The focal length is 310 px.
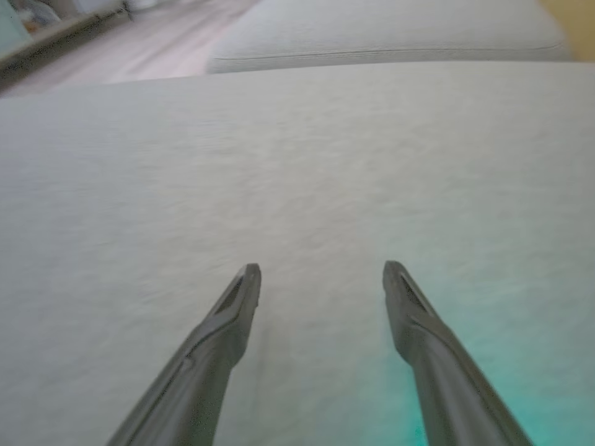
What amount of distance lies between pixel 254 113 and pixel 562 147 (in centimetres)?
18.5

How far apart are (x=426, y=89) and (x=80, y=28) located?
331.5 cm

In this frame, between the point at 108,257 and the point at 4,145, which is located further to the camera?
the point at 4,145

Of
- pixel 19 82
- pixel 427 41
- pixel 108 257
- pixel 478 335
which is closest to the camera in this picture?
pixel 478 335

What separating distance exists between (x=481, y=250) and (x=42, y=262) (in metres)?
0.196

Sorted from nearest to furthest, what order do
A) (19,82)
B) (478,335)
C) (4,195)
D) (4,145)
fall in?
(478,335)
(4,195)
(4,145)
(19,82)

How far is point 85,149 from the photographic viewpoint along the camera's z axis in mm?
220

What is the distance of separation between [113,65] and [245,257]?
2126mm

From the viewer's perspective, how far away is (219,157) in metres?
0.184

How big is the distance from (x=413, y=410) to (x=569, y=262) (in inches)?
3.26

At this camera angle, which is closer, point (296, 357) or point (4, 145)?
point (296, 357)

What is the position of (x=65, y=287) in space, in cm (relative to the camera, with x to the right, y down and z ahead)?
(-10.1, 2.8, 13.5)

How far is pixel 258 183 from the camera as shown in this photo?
16.2 centimetres

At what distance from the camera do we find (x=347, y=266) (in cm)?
11.9

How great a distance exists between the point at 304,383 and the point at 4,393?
0.368 ft

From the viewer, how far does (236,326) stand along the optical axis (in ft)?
0.269

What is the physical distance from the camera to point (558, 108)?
18.2cm

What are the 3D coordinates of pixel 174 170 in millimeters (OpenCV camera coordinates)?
(-70, -30, 182)

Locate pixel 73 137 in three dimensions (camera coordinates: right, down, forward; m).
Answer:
(-0.168, -0.064, 0.240)

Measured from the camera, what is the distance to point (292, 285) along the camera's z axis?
117mm

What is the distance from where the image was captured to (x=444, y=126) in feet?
0.583

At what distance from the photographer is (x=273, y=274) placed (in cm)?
12.2

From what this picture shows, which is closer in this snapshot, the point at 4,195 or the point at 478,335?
the point at 478,335
